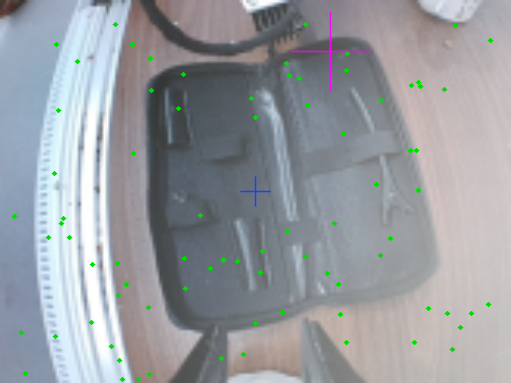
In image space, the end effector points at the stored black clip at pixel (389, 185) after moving up.
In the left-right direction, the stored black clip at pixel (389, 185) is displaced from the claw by 9.2 cm to the right.
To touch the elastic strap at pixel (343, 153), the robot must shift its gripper 6.3 cm to the right, 3.2 cm up and 13.3 cm forward.
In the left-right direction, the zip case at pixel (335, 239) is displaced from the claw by 5.5 cm to the right.
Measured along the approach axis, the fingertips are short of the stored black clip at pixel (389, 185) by 10.6 cm.
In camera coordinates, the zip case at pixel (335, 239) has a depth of 19.5 cm.
